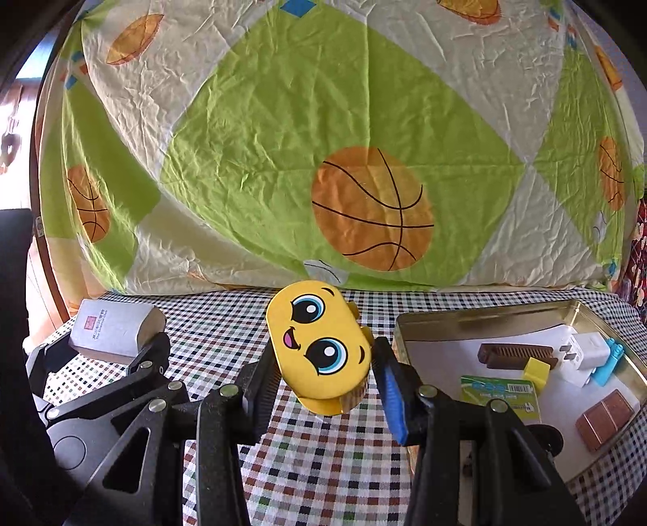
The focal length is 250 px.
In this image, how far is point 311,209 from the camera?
29.7cm

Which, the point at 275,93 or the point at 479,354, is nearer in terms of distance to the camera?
the point at 479,354

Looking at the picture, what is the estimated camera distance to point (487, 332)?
23.7 cm

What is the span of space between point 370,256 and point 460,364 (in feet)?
0.57

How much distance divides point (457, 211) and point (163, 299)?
49.1cm

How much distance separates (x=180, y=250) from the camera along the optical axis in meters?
0.35

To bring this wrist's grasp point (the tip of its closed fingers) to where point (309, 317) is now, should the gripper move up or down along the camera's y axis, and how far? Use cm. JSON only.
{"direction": "up", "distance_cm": 1.9}

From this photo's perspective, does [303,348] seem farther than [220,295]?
No

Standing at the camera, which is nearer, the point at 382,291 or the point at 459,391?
the point at 459,391

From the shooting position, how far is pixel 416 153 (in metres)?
0.26

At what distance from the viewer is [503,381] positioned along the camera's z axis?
15.5cm

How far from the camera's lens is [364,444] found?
0.16 meters

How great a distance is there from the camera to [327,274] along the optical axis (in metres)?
0.37

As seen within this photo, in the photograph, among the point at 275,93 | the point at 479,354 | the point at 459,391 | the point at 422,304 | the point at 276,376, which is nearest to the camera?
the point at 276,376

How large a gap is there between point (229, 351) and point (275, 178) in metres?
0.21

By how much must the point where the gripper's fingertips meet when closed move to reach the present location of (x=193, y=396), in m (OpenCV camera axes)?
(-0.129, 0.076, 0.065)

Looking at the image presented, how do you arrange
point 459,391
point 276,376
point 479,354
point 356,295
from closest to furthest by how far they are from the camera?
point 276,376
point 459,391
point 479,354
point 356,295

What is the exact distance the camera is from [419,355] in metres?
0.23

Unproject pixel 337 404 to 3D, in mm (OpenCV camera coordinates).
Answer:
(4, 52, 94)

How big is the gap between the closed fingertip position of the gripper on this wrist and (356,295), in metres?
0.25

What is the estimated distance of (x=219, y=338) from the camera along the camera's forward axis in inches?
11.21

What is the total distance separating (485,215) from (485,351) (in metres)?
0.19

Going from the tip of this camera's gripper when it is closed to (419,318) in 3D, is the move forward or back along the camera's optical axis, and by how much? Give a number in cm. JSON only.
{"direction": "forward", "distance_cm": 9.9}

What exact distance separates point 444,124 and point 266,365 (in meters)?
0.32

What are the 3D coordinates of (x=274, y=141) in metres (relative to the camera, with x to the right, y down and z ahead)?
(-0.062, -0.166, 0.262)

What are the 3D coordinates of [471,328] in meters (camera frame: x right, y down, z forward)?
(0.159, 0.055, 0.235)

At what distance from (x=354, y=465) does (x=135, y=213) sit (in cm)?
45.2
